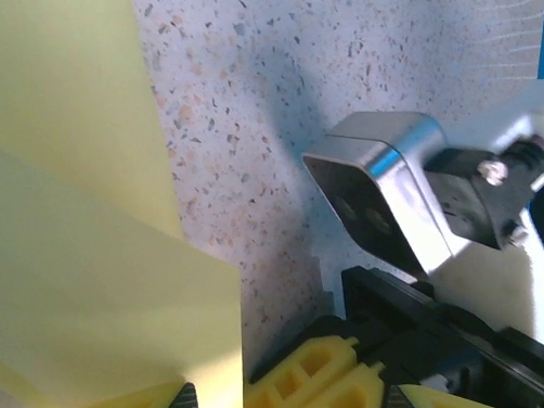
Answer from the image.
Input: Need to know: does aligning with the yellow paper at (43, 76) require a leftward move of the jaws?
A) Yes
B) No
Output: A
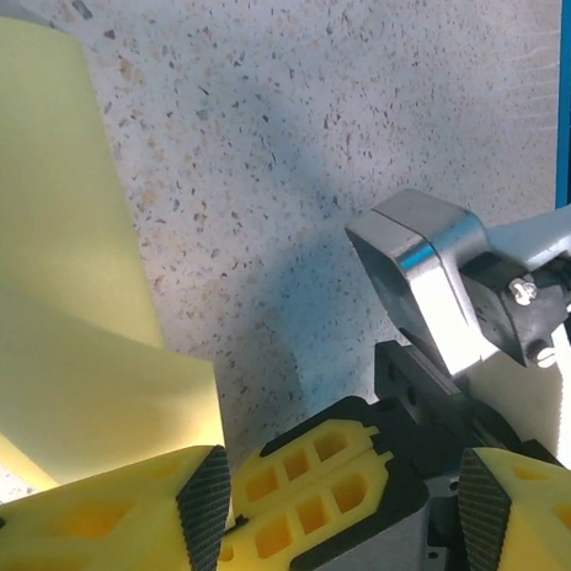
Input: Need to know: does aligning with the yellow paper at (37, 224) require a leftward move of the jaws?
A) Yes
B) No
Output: A
